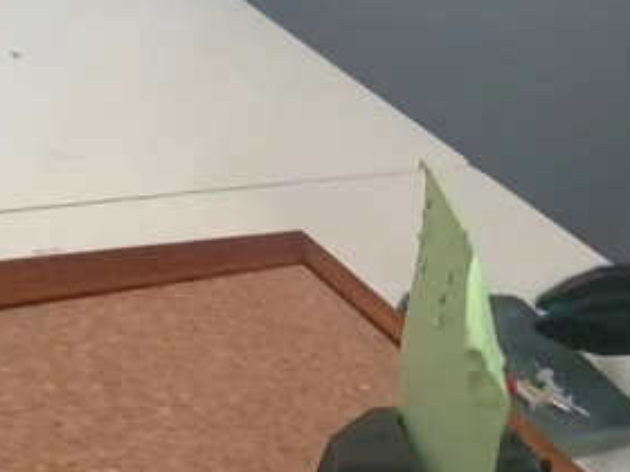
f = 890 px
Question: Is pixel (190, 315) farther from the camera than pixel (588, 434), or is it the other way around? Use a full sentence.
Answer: Comparing how far pixel (190, 315) and pixel (588, 434) are from the camera, the farther is pixel (588, 434).

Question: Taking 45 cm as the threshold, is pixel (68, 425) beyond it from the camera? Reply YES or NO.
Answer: NO.

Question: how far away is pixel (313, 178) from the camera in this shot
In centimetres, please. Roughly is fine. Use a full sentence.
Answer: Looking through the camera, pixel (313, 178) is about 46 cm away.

